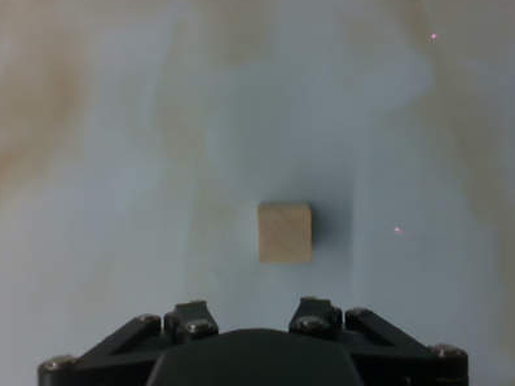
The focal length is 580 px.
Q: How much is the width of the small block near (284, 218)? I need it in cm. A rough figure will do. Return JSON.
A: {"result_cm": 3}
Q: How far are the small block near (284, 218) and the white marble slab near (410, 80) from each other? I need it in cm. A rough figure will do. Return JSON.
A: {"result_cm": 12}
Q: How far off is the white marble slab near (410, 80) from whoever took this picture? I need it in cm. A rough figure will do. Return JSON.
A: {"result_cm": 36}
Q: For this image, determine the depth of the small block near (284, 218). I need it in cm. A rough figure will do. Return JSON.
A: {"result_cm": 33}
